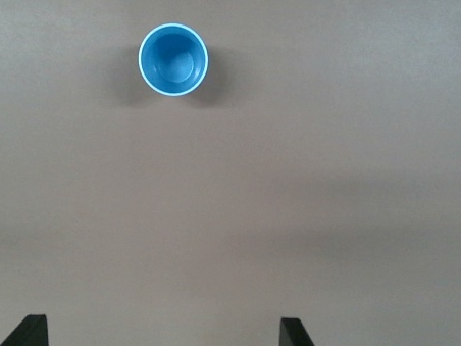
Distance from the fingertips to the light-blue cup: 44 centimetres.
